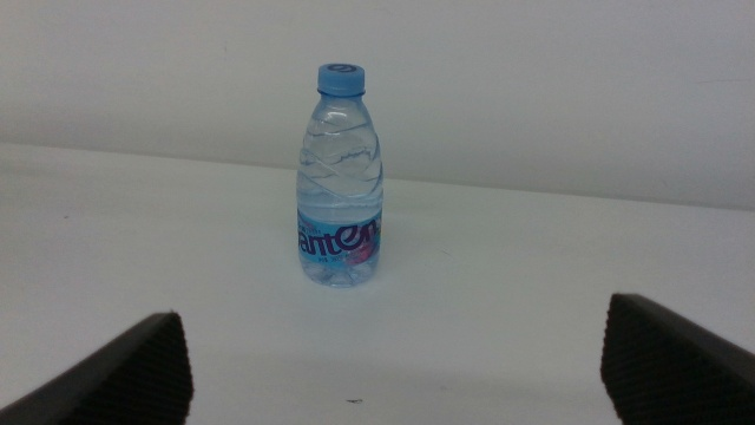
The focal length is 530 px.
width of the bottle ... 60 millimetres
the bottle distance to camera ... 357 millimetres
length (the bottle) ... 163 millimetres
